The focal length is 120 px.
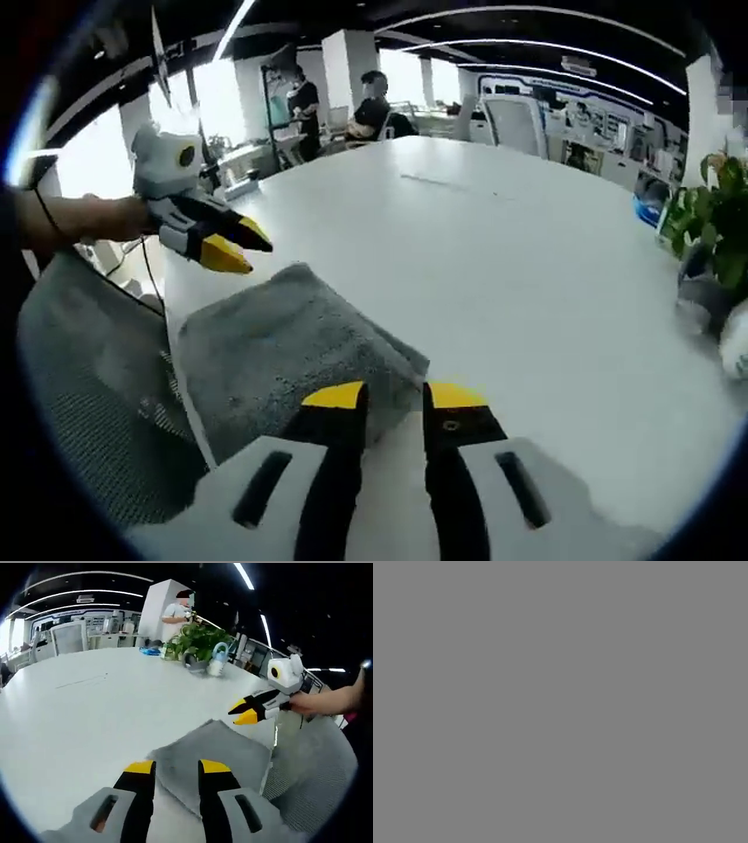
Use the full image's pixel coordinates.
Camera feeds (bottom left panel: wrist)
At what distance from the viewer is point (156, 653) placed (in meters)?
0.818

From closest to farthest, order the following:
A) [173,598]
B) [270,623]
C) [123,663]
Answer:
1. [123,663]
2. [173,598]
3. [270,623]

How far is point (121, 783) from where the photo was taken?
6.3 centimetres

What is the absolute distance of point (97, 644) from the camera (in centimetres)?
190.3

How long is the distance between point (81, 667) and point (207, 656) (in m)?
0.639

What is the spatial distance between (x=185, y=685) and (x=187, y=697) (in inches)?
3.83

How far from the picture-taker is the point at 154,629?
276.5 centimetres

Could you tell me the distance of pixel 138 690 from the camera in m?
0.364

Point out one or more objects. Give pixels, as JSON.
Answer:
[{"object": "grey towel", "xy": [212, 757]}]

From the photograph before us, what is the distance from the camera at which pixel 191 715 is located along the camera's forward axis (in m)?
0.319

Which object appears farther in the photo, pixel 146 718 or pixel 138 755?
pixel 146 718

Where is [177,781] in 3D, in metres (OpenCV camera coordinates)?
(-0.006, 0.110, 0.153)

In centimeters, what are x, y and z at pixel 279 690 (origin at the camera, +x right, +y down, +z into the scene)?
(21.2, -3.2, 20.1)

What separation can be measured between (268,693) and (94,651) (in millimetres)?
1030

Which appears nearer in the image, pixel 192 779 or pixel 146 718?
pixel 192 779

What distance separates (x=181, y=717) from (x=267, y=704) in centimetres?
20.2

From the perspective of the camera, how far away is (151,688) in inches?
15.33

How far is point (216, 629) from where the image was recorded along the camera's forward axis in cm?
63.4
